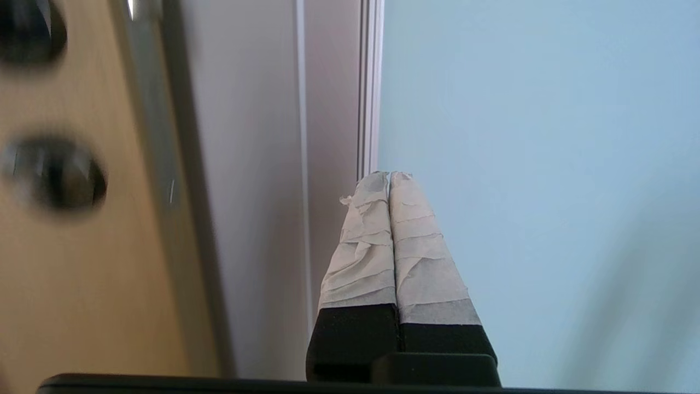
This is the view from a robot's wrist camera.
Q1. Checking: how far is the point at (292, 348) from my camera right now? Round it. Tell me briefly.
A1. Somewhere near 42 cm.

